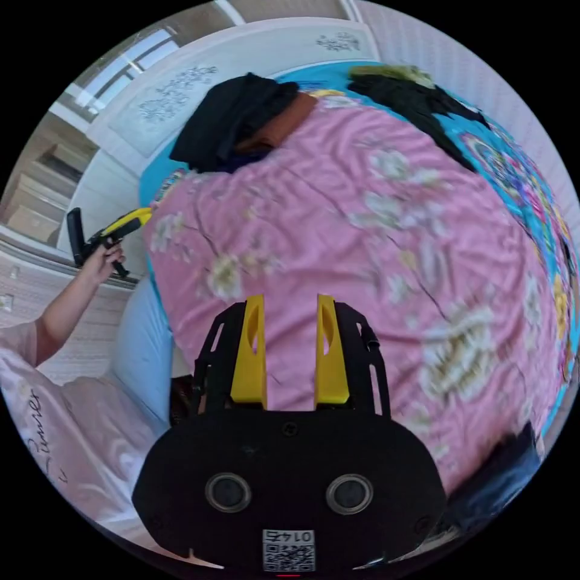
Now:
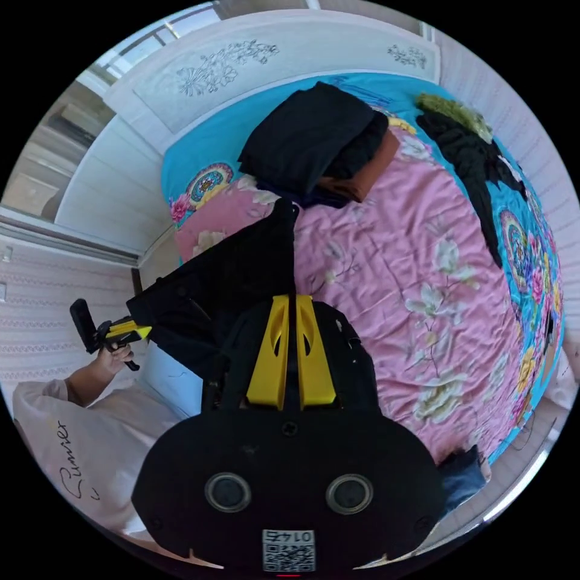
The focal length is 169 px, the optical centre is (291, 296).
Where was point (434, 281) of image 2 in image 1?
[383, 190]
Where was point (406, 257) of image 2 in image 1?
[335, 174]
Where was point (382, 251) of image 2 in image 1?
[303, 176]
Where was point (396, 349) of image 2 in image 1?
[354, 278]
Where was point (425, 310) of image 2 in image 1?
[381, 222]
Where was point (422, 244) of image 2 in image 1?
[353, 160]
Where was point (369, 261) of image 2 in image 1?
[291, 188]
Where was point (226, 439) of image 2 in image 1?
on the gripper
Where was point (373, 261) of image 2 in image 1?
[294, 187]
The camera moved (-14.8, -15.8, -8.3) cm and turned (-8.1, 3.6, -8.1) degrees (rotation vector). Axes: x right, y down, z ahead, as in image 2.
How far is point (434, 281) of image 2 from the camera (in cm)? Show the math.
In image 1: (383, 190)
Lens distortion: too large to triangulate
Estimated depth ~ 29.6 cm
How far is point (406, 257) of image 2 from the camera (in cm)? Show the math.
In image 1: (335, 174)
Lens distortion: too large to triangulate
Estimated depth ~ 31.1 cm
